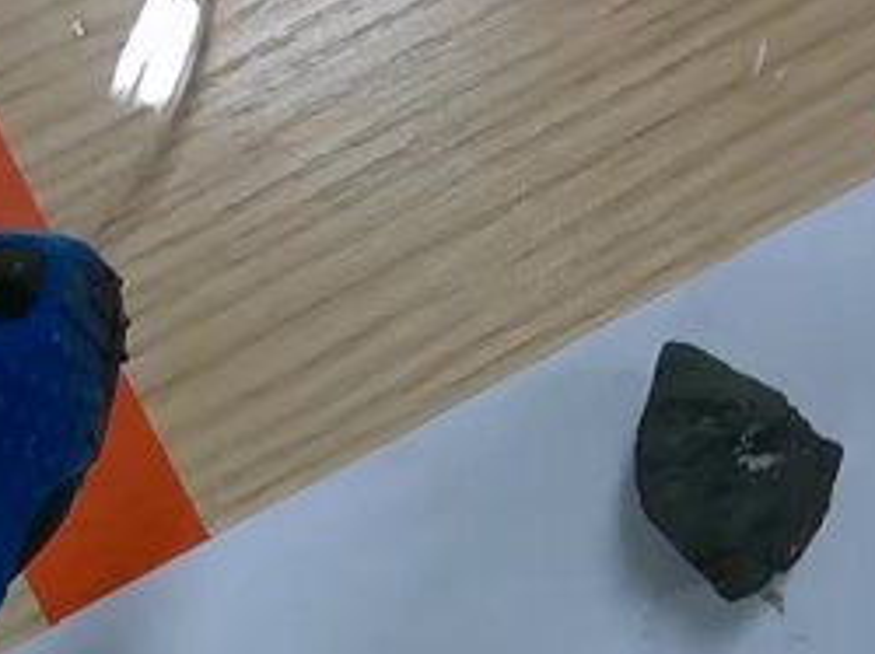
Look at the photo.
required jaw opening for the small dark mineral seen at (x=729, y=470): 2.4 centimeters
